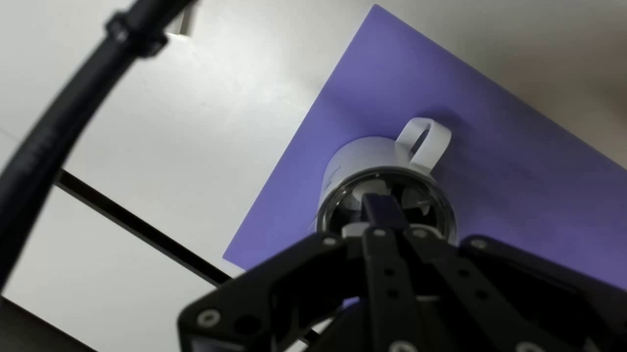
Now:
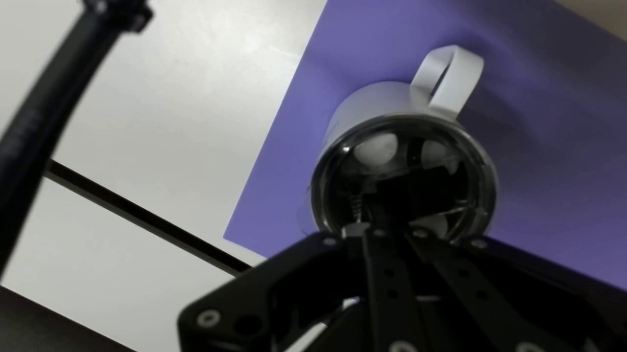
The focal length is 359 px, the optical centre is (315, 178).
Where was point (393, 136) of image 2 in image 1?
[382, 181]
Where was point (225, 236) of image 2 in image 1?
[224, 257]
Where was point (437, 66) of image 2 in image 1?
[417, 130]
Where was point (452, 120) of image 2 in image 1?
[427, 174]
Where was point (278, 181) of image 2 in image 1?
[278, 211]
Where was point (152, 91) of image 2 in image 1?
[177, 125]
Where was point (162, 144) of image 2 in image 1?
[179, 171]
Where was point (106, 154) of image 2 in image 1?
[126, 175]
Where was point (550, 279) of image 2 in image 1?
on the gripper
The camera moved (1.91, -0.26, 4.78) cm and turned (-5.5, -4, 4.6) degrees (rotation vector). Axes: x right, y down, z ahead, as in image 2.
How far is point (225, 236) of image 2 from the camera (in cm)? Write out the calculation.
Same point in image 1: (224, 257)
Lens distortion: small
Corrected for the turn = (224, 257) rotated by (5.5, 4, -4.6) degrees = (257, 226)
Disparity in x = 257 − 225 = 32 px
Pixels from centre = 257 − 315 = -58 px
Depth = (focal length × move right − pixels from centre × move ahead) ÷ disparity = (359 × 1.91 − (-58) × 4.78) ÷ 32 = (685.69 − (-277.24)) ÷ 32 = 962.93 ÷ 32 = 30.1 cm
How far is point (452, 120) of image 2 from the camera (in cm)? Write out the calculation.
Same point in image 1: (427, 174)
Lens distortion: small
Corrected for the turn = (427, 174) rotated by (5.5, 4, -4.6) degrees = (454, 129)
Disparity in y = 129 − 120 = 9 px, too small to triangulate
Depth by eye ≈ 15.5 cm
